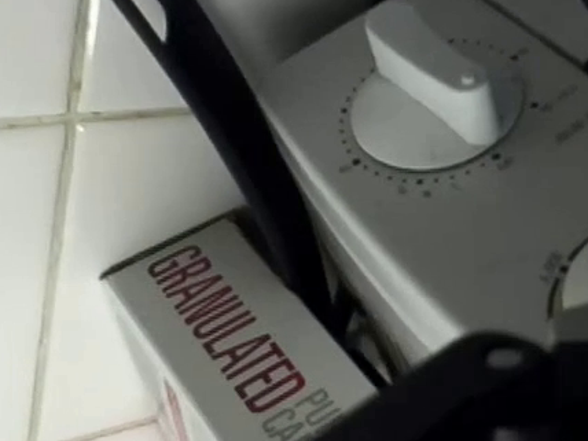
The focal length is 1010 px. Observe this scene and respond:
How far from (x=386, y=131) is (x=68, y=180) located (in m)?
0.09

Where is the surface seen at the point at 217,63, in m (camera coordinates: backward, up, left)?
(-0.250, 0.038, 0.018)

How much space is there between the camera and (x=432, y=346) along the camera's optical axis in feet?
0.68

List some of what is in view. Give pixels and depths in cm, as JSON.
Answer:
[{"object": "black handle", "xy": [208, 72], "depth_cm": 25.0}, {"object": "sugar box", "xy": [235, 333], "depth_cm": 27.5}, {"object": "top knob", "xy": [584, 279], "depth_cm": 18.8}]

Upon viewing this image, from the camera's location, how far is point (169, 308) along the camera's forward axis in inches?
11.20

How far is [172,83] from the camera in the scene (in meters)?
0.27

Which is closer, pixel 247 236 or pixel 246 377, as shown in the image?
pixel 246 377

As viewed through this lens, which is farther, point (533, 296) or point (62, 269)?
point (62, 269)

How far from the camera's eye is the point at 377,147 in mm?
224

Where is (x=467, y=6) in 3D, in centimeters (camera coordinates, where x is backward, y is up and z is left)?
(-23.7, 5.2, -4.1)

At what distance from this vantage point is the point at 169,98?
0.891ft

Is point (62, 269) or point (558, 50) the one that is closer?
point (558, 50)

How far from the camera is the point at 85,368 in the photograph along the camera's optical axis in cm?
31.2

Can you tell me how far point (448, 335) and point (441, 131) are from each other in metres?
0.05

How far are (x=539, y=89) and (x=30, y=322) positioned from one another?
154 mm

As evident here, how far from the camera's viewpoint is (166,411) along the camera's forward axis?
309 millimetres

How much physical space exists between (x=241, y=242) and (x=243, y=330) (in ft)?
0.10

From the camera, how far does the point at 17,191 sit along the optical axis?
26.6cm
